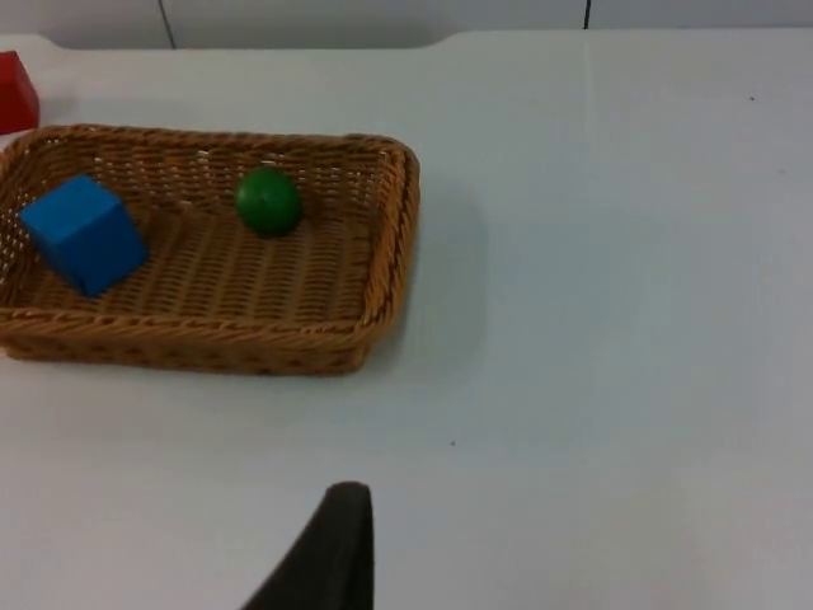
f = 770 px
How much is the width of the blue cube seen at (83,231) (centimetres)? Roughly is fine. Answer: 6 centimetres.
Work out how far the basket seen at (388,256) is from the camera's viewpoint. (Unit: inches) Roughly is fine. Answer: 18 inches.
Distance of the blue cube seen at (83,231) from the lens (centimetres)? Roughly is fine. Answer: 48 centimetres.
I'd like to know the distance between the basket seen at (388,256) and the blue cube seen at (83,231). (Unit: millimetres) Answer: 191 millimetres.
